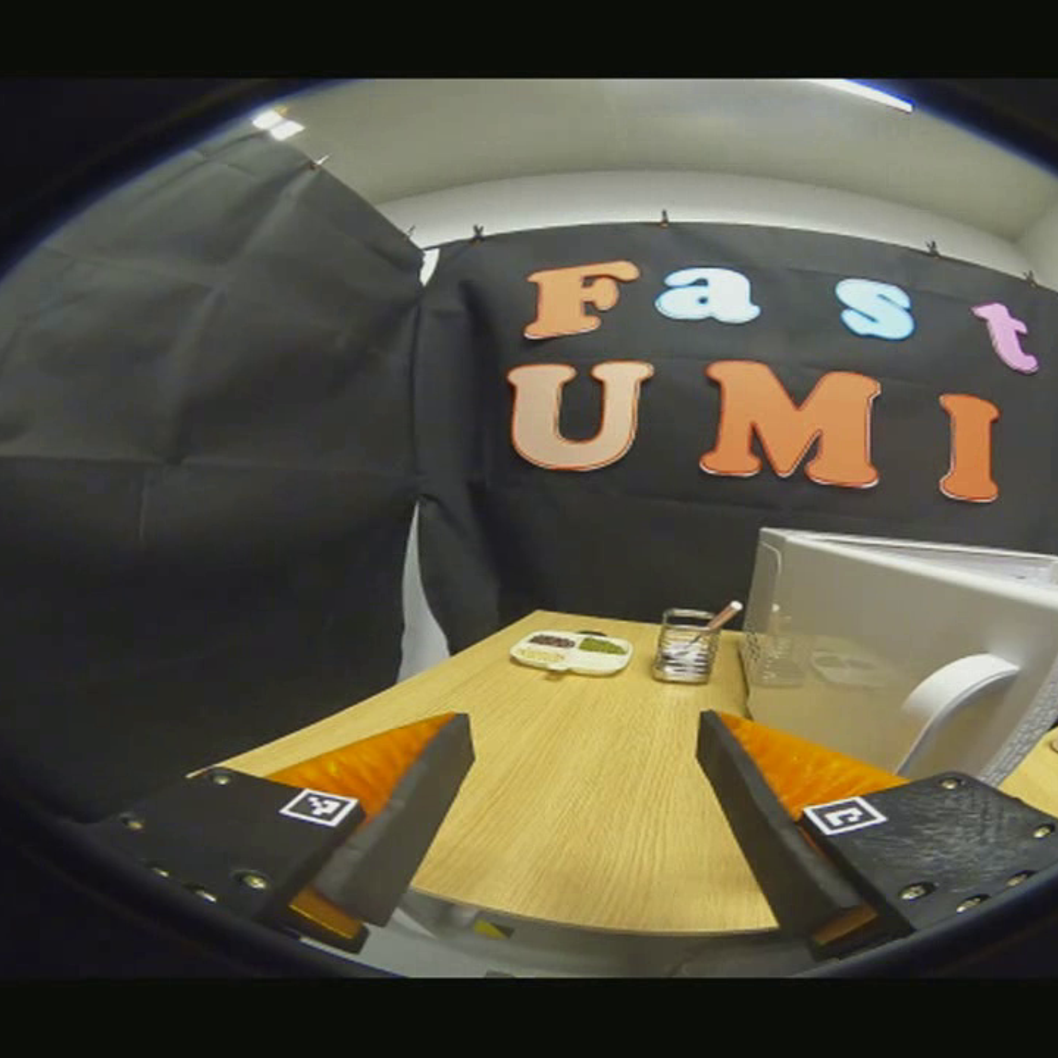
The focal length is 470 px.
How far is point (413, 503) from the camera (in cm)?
113.9
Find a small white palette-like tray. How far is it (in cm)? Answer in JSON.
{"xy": [563, 651], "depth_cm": 67.3}
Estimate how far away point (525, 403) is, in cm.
103.9
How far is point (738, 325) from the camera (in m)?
0.911
